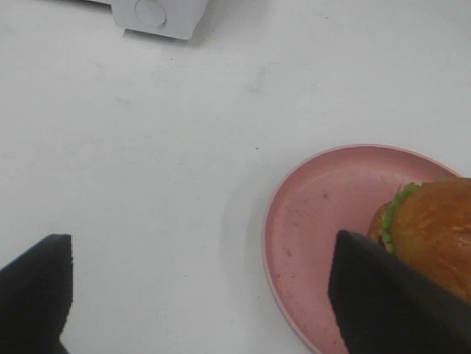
Query: Relative to the gripper's current aim, how far over and up or down is the round button at 151,13? Reply in plain English.
Result: Lining the jaws up with the round button at 151,13 requires a translation of 4.7 centimeters left and 4.5 centimeters up.
Query: gripper pushed 7 centimeters where it points... still short of the burger at 440,234? Yes or no?
Result: Yes
Query: Project the fingertip-to-round button at 151,13 vector onto the approach axis: how long is it? Reply in plain English.
Result: The round button at 151,13 lies ahead of the gripper tips, along the gripper axis, by 39.9 centimeters.
Query: Which way is the round pink plate at 315,222, left or right of the gripper jaws? Reply in plain English.
Result: With the gripper as reference, the round pink plate at 315,222 sits to the right.
Query: If I'm looking through this camera, how far away is the round pink plate at 315,222? Reply in plain English.
Result: The round pink plate at 315,222 lies at roughly 38.2 centimeters from the camera.
